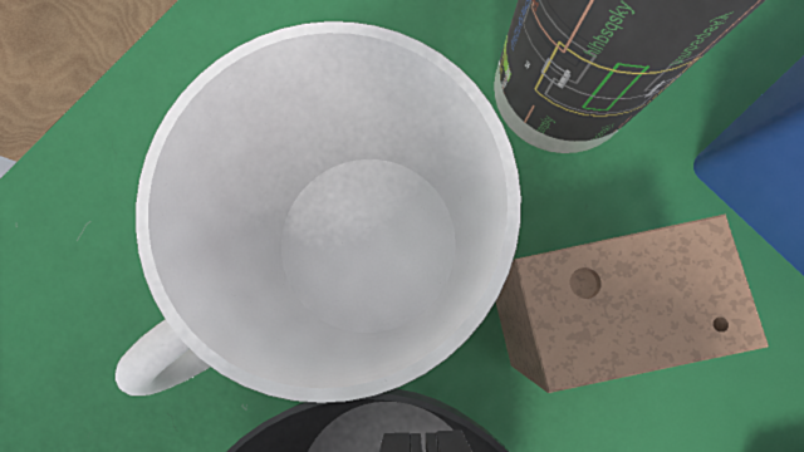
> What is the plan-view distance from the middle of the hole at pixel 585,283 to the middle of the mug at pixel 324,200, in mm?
71
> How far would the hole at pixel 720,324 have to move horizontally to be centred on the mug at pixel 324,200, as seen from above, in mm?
109
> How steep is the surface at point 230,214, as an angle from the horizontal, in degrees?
86
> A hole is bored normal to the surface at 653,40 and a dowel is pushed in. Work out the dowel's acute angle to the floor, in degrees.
0
